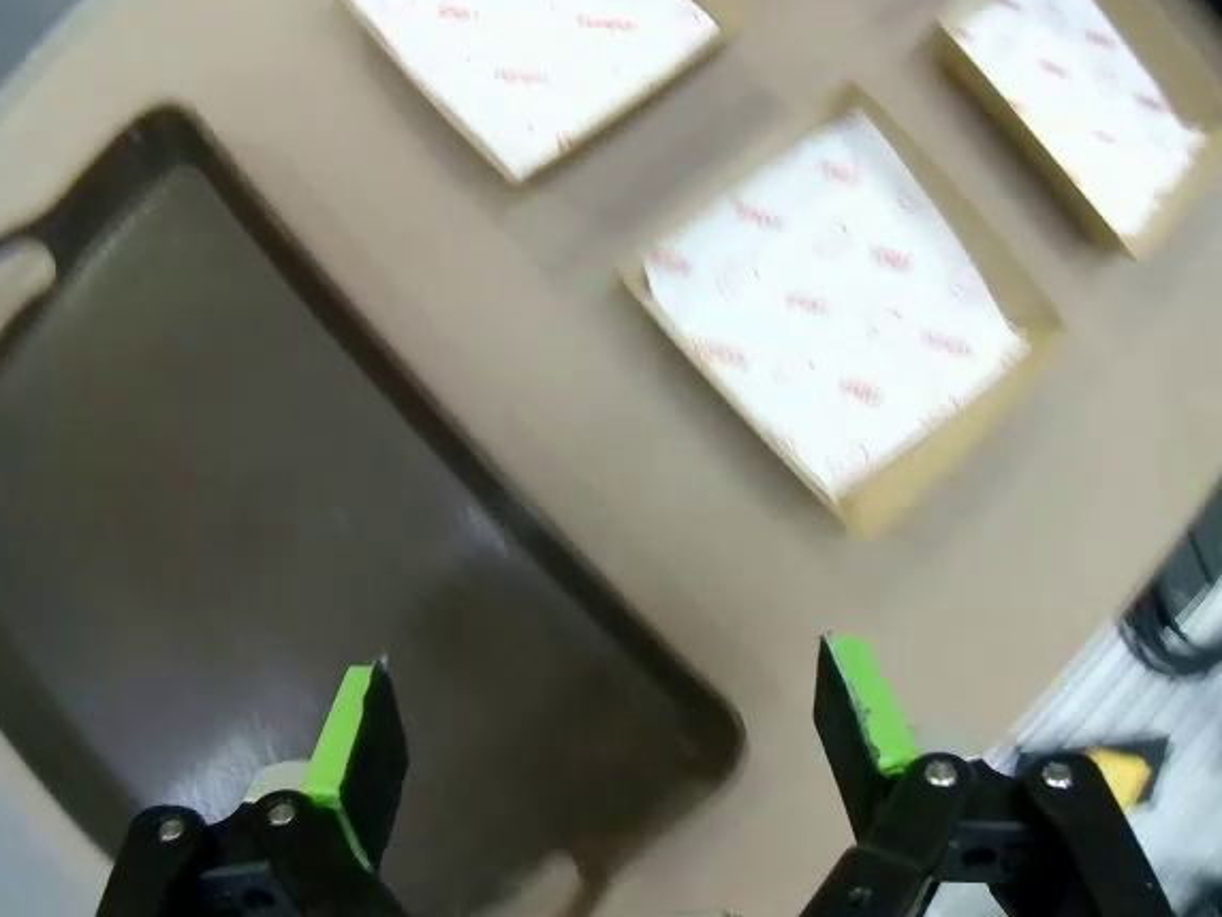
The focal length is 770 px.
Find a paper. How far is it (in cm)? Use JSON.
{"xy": [823, 291], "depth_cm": 31.9}
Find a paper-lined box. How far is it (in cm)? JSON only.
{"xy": [1064, 52], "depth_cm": 32.6}
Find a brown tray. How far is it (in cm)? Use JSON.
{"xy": [221, 505], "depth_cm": 30.0}
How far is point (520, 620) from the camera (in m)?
0.306
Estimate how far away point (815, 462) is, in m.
0.315
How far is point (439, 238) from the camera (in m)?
0.312
